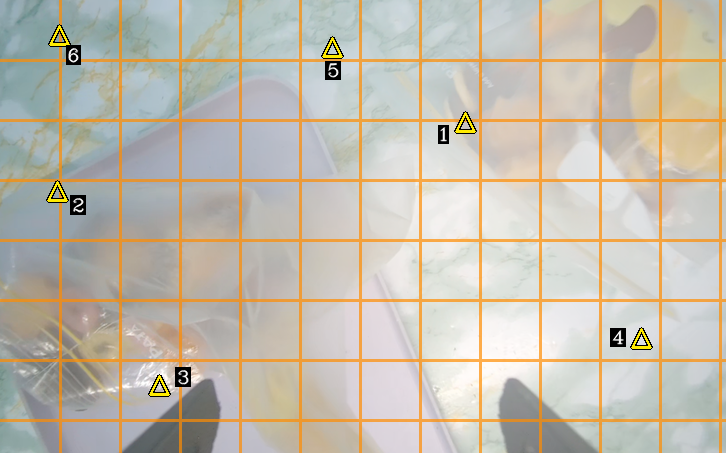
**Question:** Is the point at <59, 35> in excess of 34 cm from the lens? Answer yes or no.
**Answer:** no

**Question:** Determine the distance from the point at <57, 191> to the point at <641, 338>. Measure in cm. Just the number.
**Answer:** 42.1

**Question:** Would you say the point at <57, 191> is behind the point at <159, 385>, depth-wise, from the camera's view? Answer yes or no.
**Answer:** yes

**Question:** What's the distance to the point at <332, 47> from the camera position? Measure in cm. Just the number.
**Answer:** 20.7

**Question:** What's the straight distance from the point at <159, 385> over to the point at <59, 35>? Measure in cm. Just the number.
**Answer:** 24.3

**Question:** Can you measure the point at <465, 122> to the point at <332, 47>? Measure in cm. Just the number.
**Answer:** 10.2

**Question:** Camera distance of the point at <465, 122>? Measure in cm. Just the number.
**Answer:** 18.9

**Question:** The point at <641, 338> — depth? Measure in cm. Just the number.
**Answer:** 21.4

